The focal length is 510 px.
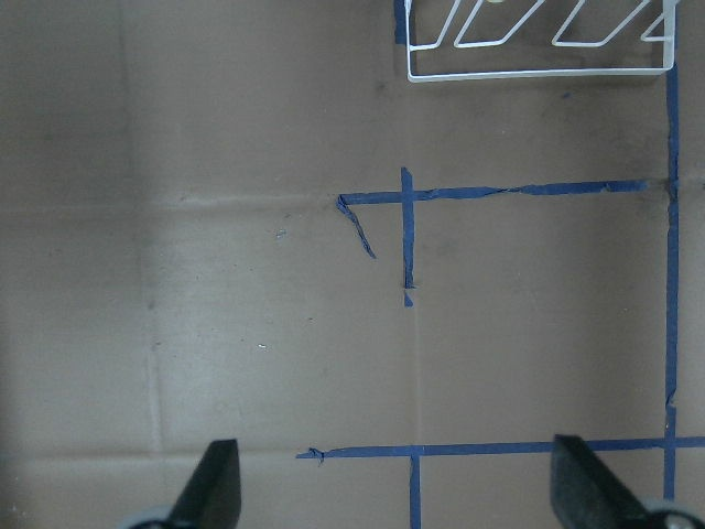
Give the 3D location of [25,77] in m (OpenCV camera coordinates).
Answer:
(-0.302, -0.172, 0.468)

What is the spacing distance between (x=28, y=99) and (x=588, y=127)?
509 millimetres

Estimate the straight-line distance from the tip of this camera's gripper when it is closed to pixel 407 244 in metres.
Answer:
0.319

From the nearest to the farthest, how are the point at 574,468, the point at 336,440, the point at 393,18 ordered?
the point at 574,468, the point at 393,18, the point at 336,440

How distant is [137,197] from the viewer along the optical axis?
1.553 feet

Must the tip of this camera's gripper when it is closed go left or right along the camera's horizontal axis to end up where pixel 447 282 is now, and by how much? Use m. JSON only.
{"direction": "right", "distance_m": 0.073}

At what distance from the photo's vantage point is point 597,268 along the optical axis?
46.4 centimetres

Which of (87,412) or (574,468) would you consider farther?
(87,412)

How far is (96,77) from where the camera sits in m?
0.465

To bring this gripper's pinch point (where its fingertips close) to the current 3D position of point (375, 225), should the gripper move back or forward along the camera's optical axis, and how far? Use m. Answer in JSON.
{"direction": "forward", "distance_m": 0.308}

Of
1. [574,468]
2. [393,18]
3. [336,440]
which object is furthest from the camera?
[336,440]

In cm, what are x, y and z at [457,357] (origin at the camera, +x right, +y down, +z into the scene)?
(9.5, 8.6, 47.5)

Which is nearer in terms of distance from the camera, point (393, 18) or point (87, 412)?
point (393, 18)

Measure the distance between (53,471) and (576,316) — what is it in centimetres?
52.3

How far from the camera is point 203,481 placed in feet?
0.396

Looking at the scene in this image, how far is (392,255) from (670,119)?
27.2cm

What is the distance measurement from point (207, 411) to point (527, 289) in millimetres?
321

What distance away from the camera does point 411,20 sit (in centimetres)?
45.1

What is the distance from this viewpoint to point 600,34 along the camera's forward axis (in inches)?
17.52

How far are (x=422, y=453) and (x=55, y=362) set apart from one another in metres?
0.361

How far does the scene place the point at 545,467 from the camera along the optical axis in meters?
0.481

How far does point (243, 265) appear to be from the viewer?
475 mm

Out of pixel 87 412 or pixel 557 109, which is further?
pixel 87 412

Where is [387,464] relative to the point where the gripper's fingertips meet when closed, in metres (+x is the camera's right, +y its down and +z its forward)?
(0.019, 0.132, 0.326)

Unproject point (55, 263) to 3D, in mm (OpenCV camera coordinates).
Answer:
(-282, -1, 481)

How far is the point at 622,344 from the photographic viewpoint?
46.9cm

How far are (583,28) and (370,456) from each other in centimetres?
43.2
